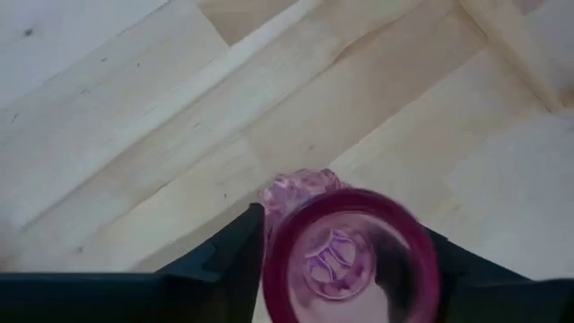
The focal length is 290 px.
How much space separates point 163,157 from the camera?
17.2 cm

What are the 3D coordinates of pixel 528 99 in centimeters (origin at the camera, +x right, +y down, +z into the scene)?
(15.4, -4.2, 18.4)

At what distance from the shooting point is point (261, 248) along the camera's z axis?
0.088 m

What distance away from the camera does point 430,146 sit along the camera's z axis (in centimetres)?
17.9

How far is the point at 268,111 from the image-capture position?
0.177m

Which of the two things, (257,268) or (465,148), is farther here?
(465,148)

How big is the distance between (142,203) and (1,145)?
9.0 centimetres

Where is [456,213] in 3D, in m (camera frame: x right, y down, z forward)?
(0.102, 0.030, 0.175)

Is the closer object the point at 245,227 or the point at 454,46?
the point at 245,227

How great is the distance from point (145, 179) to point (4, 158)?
0.275ft

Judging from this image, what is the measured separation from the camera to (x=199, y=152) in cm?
17.4

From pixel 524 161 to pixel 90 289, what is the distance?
0.226 metres

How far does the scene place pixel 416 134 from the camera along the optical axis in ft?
0.589

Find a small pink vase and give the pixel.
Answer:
(345, 265)

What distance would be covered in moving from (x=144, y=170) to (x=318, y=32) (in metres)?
0.136

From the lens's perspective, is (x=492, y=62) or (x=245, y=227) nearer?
(x=245, y=227)

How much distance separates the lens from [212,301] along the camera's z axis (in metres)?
0.051

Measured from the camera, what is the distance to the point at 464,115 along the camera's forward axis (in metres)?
0.182
